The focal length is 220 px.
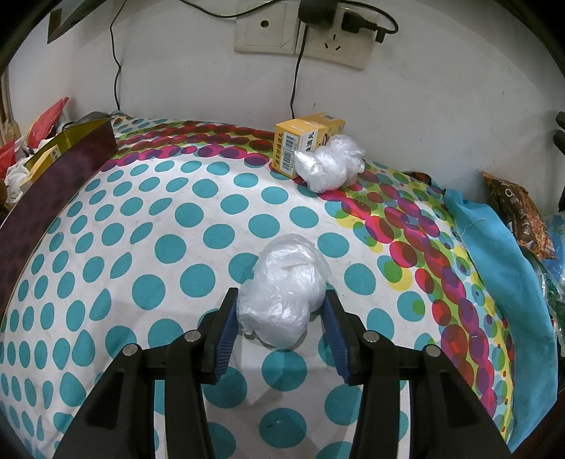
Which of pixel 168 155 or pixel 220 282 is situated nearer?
pixel 220 282

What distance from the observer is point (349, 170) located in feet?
0.588

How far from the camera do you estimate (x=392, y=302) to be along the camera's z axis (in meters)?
0.131

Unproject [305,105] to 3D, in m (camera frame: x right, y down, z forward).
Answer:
(0.030, -0.172, 0.240)

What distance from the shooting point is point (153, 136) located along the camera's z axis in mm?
257

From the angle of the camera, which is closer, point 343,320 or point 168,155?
point 343,320

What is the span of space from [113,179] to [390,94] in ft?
1.108

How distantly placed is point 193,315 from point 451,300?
192mm

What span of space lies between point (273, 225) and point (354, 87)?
19.7 centimetres

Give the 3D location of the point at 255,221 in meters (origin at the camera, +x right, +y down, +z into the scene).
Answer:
(-0.020, -0.014, 0.166)

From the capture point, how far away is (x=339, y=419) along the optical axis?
8.3 cm

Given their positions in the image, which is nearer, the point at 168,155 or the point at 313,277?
the point at 313,277

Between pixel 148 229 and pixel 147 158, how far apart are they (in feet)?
0.426

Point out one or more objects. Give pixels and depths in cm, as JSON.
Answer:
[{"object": "crumpled plastic bag", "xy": [283, 290], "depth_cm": 9.6}, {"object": "dotted cloth", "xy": [177, 247], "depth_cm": 14.2}]

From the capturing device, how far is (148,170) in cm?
20.0

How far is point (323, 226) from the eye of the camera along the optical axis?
6.68 inches

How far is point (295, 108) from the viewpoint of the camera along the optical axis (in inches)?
9.70

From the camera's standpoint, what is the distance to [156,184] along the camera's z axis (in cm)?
18.6
